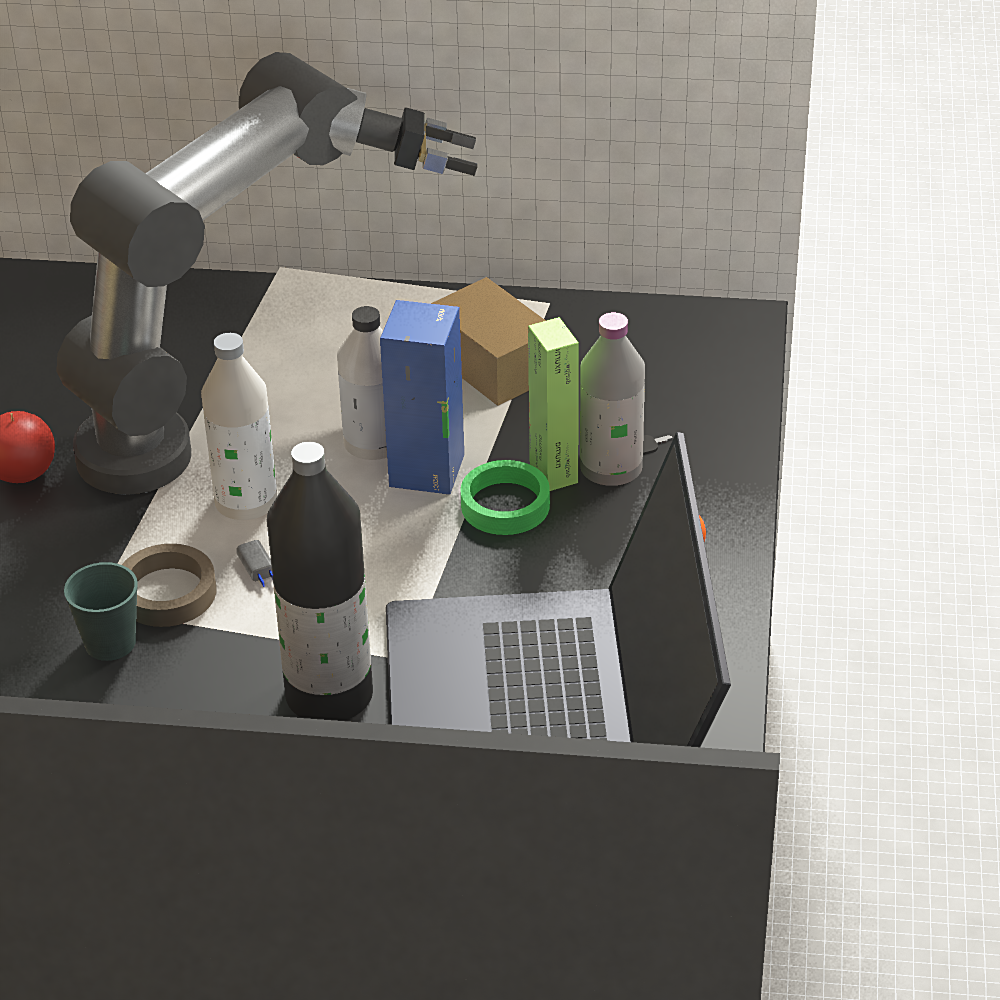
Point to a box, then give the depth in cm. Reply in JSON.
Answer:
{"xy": [423, 396], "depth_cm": 260.7}

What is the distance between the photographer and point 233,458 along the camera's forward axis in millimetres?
2608

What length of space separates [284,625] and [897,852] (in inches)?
45.19

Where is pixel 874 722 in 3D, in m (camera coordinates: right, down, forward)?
(0.512, 0.304, 3.370)

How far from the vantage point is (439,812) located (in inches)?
86.42

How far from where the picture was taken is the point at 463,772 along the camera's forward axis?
2157 millimetres

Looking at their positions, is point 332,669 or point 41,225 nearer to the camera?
point 332,669

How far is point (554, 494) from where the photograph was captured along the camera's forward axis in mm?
2688

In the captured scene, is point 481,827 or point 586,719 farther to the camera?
point 586,719

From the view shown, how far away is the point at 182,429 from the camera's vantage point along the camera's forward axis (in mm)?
2729

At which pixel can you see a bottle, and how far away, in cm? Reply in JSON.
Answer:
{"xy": [238, 434], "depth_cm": 258.7}

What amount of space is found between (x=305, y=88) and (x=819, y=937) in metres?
1.226

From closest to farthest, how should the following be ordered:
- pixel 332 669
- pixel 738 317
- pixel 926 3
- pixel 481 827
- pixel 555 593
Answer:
pixel 481 827
pixel 332 669
pixel 555 593
pixel 738 317
pixel 926 3

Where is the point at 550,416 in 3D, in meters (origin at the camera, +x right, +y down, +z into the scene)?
(0.054, -0.089, 2.624)

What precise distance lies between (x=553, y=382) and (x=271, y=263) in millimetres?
676

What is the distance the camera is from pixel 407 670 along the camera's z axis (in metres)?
2.468

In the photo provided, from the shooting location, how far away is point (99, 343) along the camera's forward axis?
2615mm

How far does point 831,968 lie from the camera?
3.052 meters

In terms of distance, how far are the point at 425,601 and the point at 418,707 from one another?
6.02 inches
